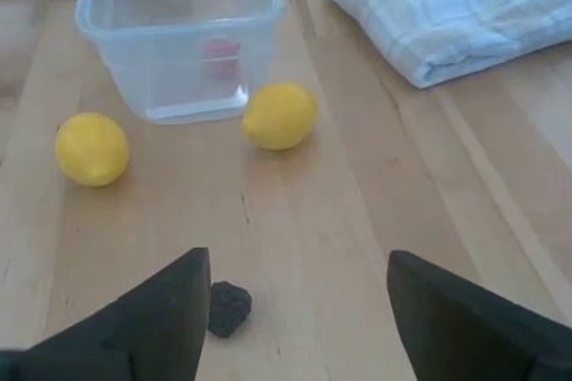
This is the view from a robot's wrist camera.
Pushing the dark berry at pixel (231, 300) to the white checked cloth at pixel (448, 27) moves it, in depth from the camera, farther
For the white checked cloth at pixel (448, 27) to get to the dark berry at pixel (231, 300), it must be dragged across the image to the left.
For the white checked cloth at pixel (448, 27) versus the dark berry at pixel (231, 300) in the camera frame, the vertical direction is up.
